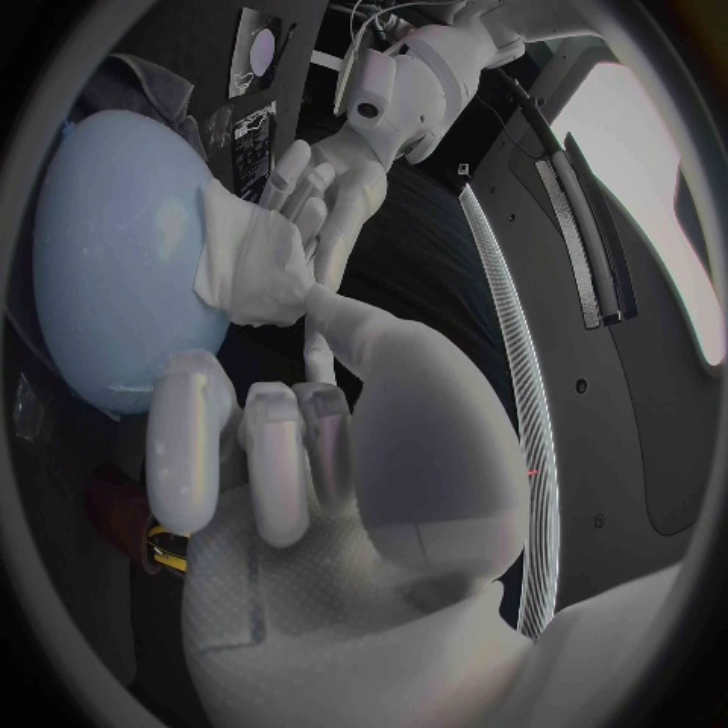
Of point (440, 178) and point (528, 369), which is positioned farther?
point (440, 178)

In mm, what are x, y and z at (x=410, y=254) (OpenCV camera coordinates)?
(348, -586, 1269)

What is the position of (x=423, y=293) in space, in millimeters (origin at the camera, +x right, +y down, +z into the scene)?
(407, -348, 1202)

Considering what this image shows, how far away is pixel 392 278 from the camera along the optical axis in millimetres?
1124

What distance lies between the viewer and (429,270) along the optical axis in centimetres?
130.8

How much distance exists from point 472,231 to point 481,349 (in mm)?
1401

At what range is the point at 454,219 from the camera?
1830 millimetres

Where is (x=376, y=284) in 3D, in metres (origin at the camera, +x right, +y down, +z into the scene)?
(0.100, -0.340, 1.063)

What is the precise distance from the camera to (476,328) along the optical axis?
4.444 ft

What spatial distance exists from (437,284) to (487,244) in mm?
1120

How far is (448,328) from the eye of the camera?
1.210 m

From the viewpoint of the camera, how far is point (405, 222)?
4.528 ft

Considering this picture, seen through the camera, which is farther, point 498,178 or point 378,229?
point 498,178

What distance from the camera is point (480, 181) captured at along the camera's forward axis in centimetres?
205.9

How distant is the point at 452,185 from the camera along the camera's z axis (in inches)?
89.91

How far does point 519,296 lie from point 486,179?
1592mm

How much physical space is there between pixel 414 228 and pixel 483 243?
103.4 centimetres

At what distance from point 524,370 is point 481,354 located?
0.405 m

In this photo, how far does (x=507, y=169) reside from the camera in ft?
5.352

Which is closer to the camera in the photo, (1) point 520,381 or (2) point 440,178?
(1) point 520,381

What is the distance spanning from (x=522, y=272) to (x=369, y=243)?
1435 mm
